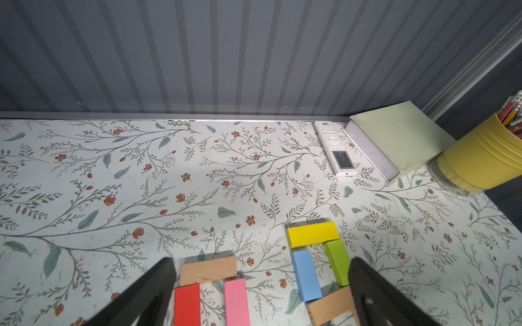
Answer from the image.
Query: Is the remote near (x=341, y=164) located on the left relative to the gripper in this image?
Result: no
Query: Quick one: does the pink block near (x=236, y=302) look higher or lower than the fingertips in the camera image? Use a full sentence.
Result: In the camera image, the pink block near (x=236, y=302) appears lower than the fingertips.
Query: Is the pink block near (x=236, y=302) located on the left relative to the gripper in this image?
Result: yes
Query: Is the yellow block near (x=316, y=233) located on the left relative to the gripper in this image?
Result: no
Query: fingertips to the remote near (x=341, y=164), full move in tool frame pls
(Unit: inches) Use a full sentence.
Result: The fingertips will meet the remote near (x=341, y=164) after a gripper-frame move of 7.1 in right, 4.0 in down and 11.8 in forward.
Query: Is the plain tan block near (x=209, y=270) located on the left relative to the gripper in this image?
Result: yes
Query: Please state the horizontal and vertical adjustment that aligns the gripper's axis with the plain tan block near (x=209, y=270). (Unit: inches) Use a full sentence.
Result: To line the gripper up with the plain tan block near (x=209, y=270) in its own frame, it should move 2.8 in left and 6.0 in down.
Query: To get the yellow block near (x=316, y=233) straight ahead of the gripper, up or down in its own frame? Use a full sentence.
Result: In the end effector's frame, the vertical direction toward the yellow block near (x=316, y=233) is down.
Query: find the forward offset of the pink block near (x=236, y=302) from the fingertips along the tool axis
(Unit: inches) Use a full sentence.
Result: Ignoring sideways offset, the pink block near (x=236, y=302) is ahead of the fingertips along the tool axis by 2.9 in.
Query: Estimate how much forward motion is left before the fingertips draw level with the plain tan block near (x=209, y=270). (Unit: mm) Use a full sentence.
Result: Ignoring sideways offset, the plain tan block near (x=209, y=270) is ahead of the fingertips along the tool axis by 100 mm.
